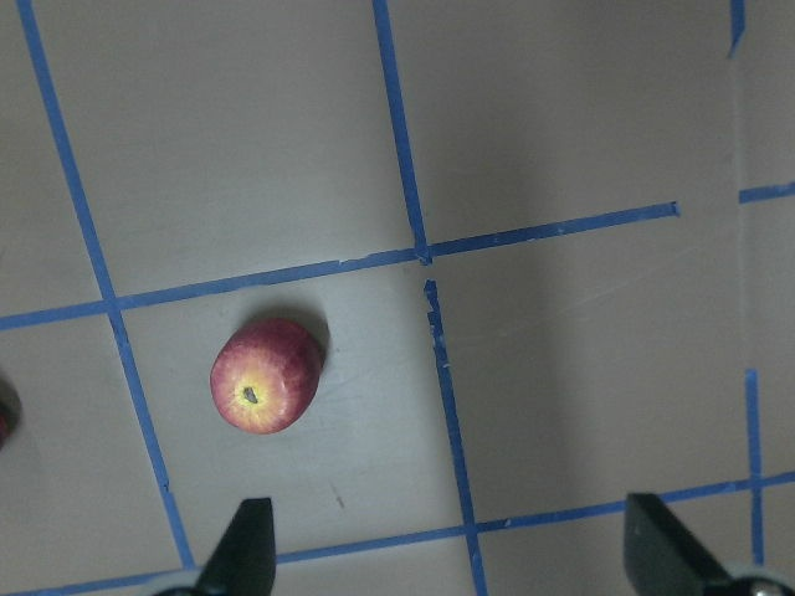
<question>How far off is the apple at (268, 365) from the hand's fingertips?</question>
<answer>0.245 metres</answer>
